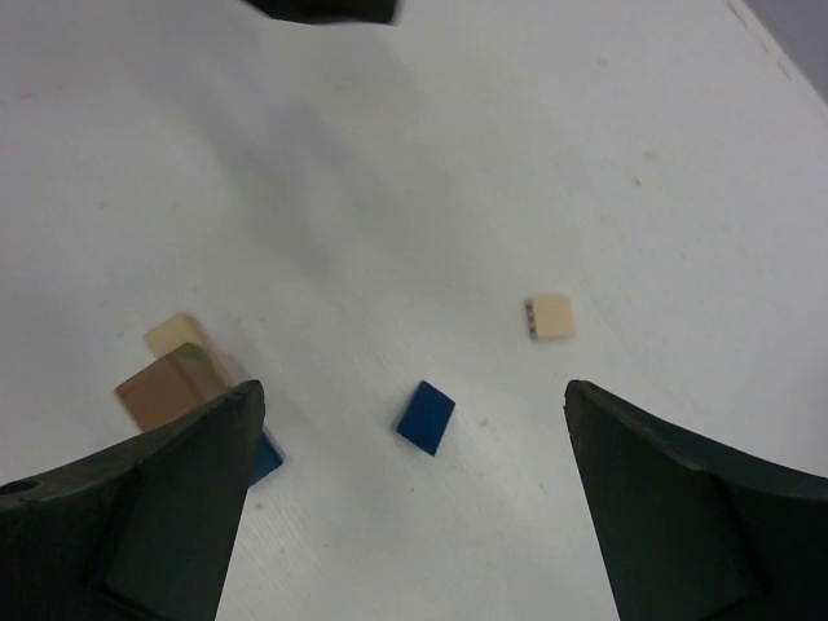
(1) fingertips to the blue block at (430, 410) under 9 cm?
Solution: No
